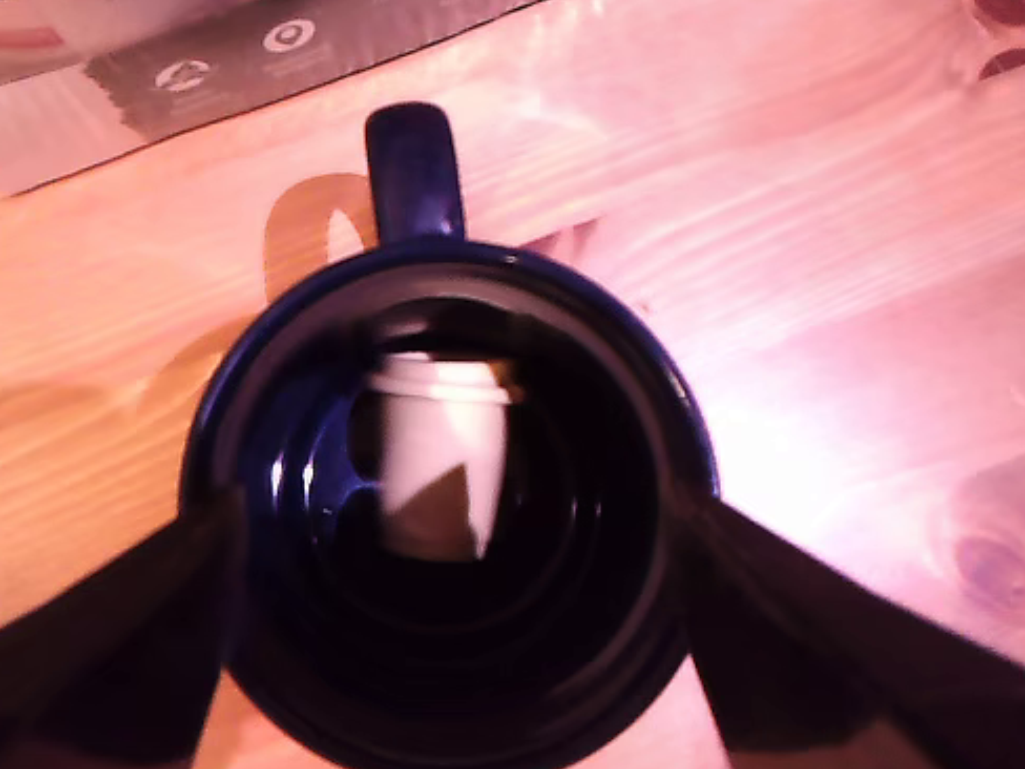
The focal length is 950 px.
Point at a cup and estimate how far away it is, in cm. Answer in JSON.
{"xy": [414, 177], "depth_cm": 16.2}
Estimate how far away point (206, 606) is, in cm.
11.4
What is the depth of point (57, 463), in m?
0.237
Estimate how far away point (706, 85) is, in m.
0.254
